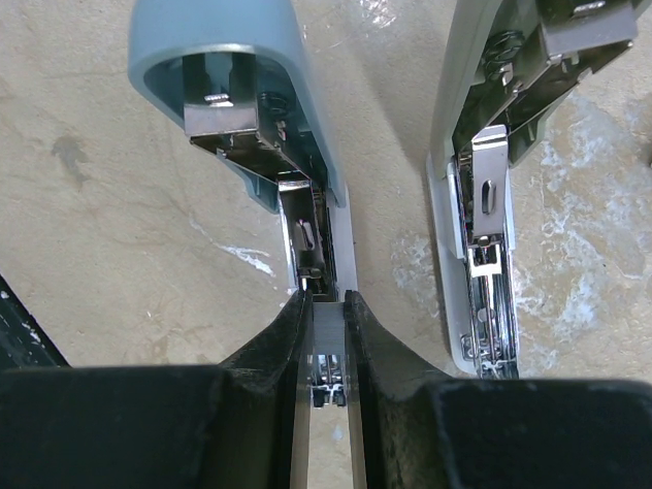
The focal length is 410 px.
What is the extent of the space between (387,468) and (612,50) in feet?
0.23

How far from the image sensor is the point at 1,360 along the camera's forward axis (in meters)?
0.21

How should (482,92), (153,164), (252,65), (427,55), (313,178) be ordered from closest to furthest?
(252,65) → (482,92) → (313,178) → (427,55) → (153,164)

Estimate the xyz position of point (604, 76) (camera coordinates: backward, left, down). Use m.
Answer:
(-0.153, -0.107, -0.064)

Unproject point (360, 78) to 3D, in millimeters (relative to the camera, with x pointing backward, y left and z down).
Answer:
(-162, -14, -66)

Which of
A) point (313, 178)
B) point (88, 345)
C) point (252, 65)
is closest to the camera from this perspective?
point (252, 65)

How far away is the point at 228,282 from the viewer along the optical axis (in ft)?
0.63

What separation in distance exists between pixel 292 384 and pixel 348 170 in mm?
118

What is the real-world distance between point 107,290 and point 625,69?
0.24 metres

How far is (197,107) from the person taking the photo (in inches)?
2.72

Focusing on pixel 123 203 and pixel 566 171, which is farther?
pixel 123 203

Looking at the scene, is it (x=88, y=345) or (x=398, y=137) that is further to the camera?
(x=88, y=345)

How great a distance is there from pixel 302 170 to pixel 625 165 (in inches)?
5.43

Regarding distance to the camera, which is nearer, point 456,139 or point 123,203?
point 456,139

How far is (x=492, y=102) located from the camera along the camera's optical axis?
8.9cm

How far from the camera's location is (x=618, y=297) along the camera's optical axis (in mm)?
174

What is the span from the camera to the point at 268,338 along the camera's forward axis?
9.6 cm

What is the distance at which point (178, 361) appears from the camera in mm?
205

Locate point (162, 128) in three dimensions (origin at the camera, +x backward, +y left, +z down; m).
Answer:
(-0.176, 0.070, -0.050)

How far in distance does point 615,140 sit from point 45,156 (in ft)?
0.80

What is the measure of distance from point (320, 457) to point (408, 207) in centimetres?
13.9

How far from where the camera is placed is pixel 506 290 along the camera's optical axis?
0.15 m

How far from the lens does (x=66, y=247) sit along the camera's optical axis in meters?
0.20
